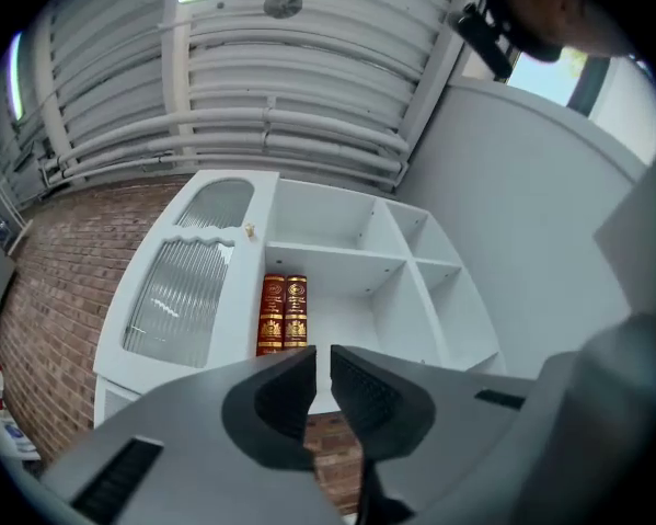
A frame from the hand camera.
Q1. Does the camera see the spot at pixel (x=192, y=232) at a greater distance than the spot at pixel (x=285, y=132)?
A. Yes
B. No
A1. B. No

Q2. From where this photo was taken, how far away is the spot at pixel (x=452, y=141)?
A. 310 mm
B. 505 mm
C. 190 mm
D. 824 mm
A2. D. 824 mm

Q3. Of the two, the spot at pixel (x=402, y=314) and the spot at pixel (x=382, y=187), which is closest to the camera?
A. the spot at pixel (x=382, y=187)
B. the spot at pixel (x=402, y=314)
A3. B. the spot at pixel (x=402, y=314)

Q4. I need to know which of the spot at pixel (x=359, y=191) and the spot at pixel (x=249, y=220) is farther from the camera.
A. the spot at pixel (x=359, y=191)
B. the spot at pixel (x=249, y=220)
A4. A. the spot at pixel (x=359, y=191)

Q5. In three-dimensional space, how far apart are the spot at pixel (x=249, y=220) and the spot at pixel (x=382, y=187)?
A. 12577 mm
B. 2954 mm
C. 1432 mm
D. 6095 mm
A5. C. 1432 mm

